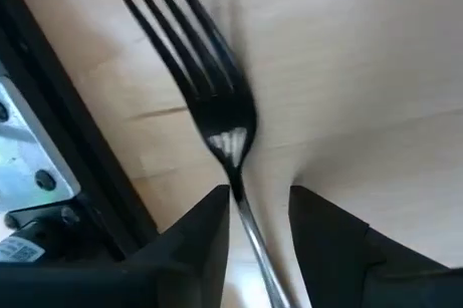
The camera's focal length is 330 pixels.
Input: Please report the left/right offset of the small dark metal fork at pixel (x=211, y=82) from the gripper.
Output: Left: 1.5 cm
